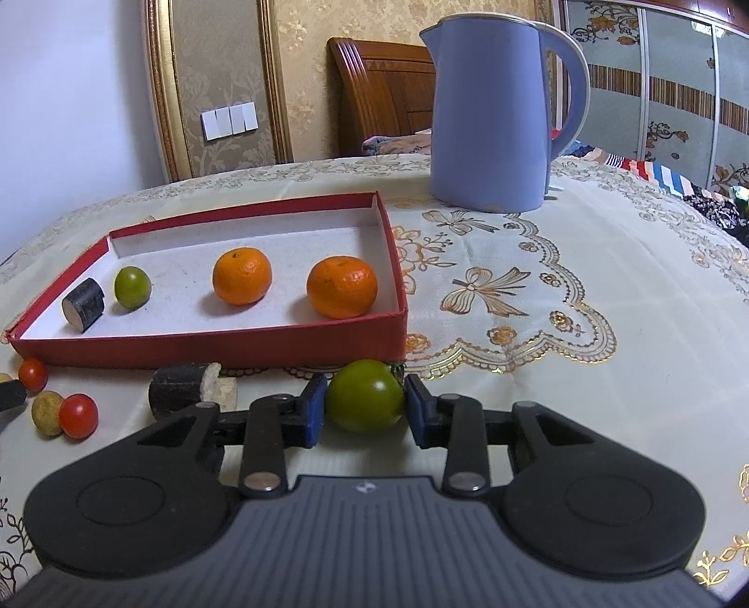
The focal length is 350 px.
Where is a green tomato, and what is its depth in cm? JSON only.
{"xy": [364, 395], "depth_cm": 12.2}
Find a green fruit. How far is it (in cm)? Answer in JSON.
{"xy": [132, 286], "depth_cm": 23.8}
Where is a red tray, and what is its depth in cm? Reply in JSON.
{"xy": [211, 347], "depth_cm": 17.2}
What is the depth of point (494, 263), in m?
0.267
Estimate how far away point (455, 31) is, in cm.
28.5
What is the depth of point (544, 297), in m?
0.223
